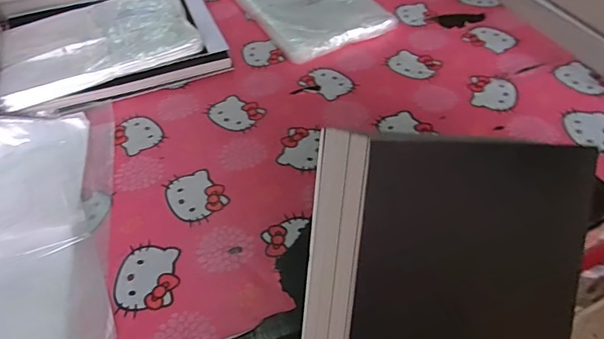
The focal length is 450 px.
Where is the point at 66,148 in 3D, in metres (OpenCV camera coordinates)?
(-0.352, -0.031, 0.641)

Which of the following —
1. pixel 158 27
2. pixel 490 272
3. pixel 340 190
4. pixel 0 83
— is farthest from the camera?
pixel 158 27

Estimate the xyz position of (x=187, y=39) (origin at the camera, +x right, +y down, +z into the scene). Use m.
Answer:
(-0.194, -0.220, 0.736)

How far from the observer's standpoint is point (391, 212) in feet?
1.898

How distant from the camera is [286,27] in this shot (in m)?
0.823

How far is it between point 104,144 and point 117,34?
8.67 inches

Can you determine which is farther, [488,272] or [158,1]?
[158,1]

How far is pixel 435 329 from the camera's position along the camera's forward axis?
565 millimetres

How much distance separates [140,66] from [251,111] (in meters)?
0.205

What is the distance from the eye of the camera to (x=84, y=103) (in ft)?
2.280

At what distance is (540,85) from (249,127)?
0.472 metres

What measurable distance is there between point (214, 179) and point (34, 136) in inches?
11.76

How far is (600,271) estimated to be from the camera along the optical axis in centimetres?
143.4

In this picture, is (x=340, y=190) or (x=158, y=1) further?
(x=158, y=1)

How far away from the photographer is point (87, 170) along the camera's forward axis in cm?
61.8

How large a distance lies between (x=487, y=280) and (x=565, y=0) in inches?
21.25

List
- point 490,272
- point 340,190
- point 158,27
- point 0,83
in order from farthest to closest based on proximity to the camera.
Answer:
point 158,27 > point 0,83 > point 490,272 > point 340,190

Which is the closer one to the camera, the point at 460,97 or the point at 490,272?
the point at 490,272

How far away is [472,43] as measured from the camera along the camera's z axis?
0.849 metres

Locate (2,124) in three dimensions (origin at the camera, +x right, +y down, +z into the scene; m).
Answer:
(-0.446, -0.066, 0.624)

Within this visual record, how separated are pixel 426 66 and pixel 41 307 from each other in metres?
0.675

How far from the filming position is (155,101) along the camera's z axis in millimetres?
725

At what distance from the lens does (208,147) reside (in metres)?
0.663
